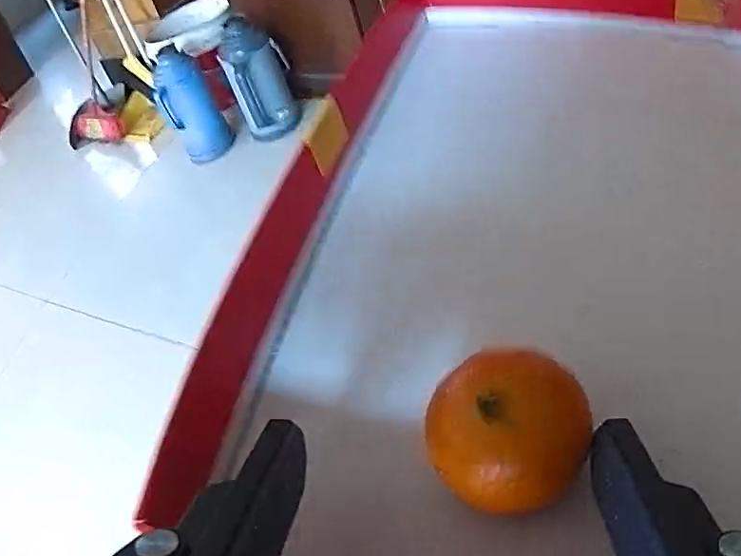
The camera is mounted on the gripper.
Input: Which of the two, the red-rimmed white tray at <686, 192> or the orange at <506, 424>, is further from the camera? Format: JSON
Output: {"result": "red-rimmed white tray"}
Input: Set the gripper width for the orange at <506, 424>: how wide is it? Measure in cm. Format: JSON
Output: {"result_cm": 3.2}
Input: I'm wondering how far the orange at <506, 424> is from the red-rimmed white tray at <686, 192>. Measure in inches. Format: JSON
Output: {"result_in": 4.3}
